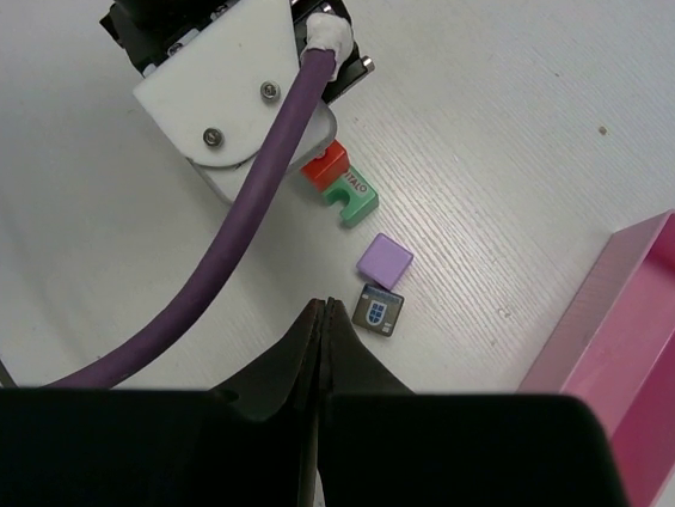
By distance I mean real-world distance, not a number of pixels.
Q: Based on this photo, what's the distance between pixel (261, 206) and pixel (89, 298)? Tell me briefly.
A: About 333 millimeters, straight-line.
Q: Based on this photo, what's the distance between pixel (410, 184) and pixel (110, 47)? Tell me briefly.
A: About 283 millimeters, straight-line.
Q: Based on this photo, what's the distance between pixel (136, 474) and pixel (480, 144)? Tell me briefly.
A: About 363 millimeters, straight-line.
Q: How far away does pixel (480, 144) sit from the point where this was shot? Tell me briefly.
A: Close to 358 millimeters.
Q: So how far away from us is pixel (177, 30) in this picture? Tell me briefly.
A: Roughly 169 millimeters from the viewpoint.
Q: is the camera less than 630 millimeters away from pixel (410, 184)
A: yes
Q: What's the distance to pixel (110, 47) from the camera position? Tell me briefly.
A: Roughly 403 millimeters.
